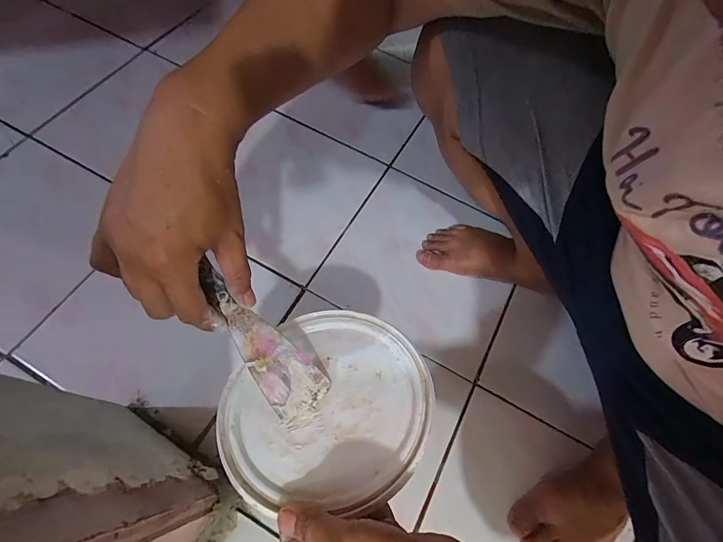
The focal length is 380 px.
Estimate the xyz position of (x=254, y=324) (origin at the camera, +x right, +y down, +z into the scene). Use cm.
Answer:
(-8.7, 4.3, 30.7)

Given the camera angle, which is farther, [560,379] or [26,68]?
[26,68]

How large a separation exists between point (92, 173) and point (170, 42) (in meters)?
0.382

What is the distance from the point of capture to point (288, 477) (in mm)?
288

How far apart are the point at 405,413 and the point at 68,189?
73.0 centimetres

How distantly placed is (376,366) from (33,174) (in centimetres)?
74.6

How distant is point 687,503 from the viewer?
0.905 feet

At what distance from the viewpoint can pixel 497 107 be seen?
318mm

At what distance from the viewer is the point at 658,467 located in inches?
12.14

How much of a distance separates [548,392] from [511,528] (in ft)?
0.632

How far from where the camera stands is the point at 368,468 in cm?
28.4

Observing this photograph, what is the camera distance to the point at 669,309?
10.79 inches

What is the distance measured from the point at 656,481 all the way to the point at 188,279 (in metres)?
0.387

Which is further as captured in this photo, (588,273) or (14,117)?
(14,117)

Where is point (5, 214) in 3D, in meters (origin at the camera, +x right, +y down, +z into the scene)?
(-0.617, -0.099, 0.653)

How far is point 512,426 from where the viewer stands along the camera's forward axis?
1.811 feet

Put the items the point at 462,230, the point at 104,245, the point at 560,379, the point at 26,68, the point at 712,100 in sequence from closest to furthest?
the point at 712,100
the point at 104,245
the point at 560,379
the point at 462,230
the point at 26,68

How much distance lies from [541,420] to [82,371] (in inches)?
25.61

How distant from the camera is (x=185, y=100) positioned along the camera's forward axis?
0.739ft

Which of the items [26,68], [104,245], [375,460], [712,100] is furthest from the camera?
[26,68]

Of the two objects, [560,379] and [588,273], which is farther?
[560,379]

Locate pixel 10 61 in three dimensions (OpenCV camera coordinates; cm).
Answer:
(-72.5, -43.4, 78.0)

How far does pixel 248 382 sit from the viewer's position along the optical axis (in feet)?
1.117
